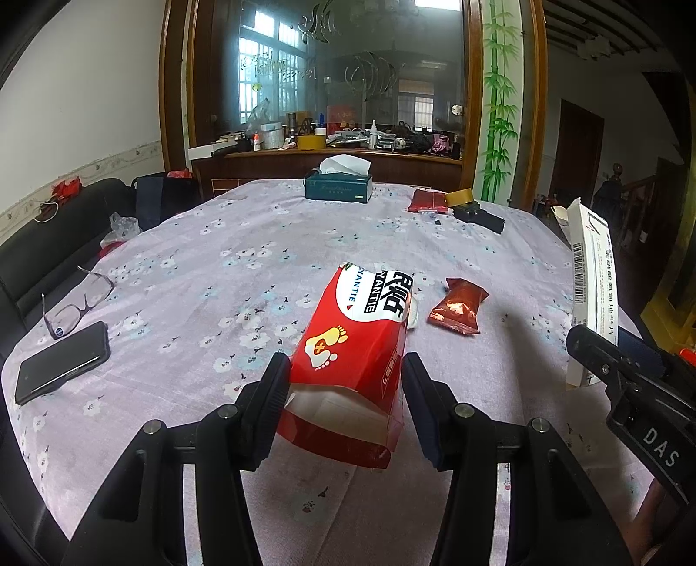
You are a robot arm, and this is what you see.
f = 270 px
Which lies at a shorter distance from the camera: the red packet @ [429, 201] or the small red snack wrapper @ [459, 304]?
Going with the small red snack wrapper.
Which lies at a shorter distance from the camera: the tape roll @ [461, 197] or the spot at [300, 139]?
Going with the tape roll @ [461, 197].
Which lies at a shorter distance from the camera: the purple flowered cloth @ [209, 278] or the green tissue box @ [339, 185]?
Going with the purple flowered cloth.
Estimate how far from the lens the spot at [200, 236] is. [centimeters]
Maybe 42.6 centimeters.
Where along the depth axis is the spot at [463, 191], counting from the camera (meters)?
It's 0.558 meters away.
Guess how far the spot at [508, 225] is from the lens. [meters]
I'd say 0.518 meters.
